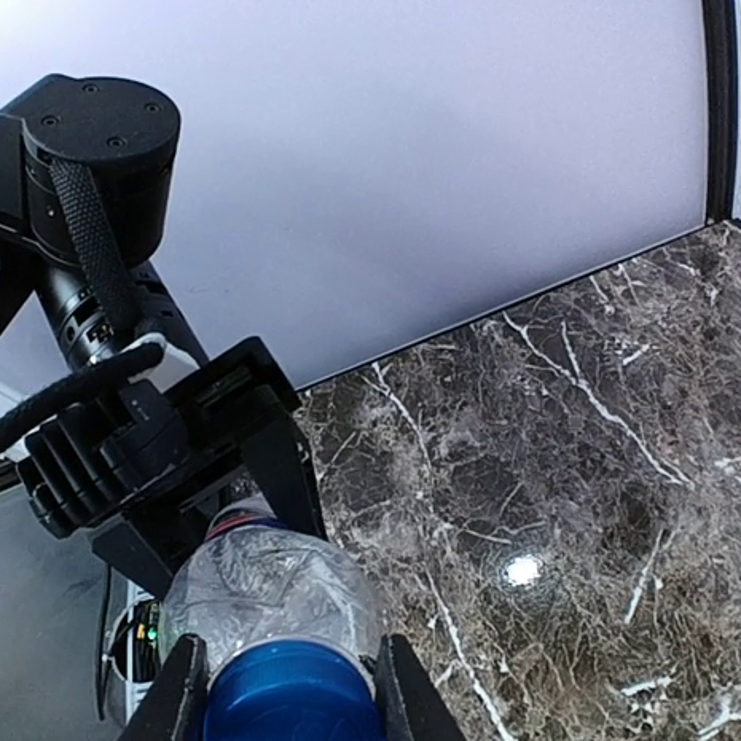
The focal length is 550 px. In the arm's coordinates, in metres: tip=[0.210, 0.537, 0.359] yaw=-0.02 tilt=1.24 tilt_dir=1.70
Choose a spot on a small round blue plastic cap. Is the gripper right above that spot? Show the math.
Small round blue plastic cap: pixel (290, 701)
Where the gripper would land: (292, 660)
Gap right in the picture ≈ 0.005 m
Gap up in the picture ≈ -0.011 m
Picture right, in the arm's axes = (cos(yaw), sin(yaw)) = (cos(-0.02), sin(-0.02)) = (1.000, -0.020)
Picture up, in the arm's axes = (-sin(yaw), cos(yaw)) = (0.020, 1.000)
Move = gap right * picture right + gap up * picture up = 0.005 * (1.000, -0.020) + (-0.011) * (0.020, 1.000) = (0.005, -0.011) m
Goal = tip + move = (0.210, 0.537) + (0.005, -0.011) = (0.215, 0.526) m
Length of the move = sqrt(0.005^2 + (-0.011)^2) = 0.012 m
Lined up (within 0.02 m)? 0.012 < 0.02, so yes
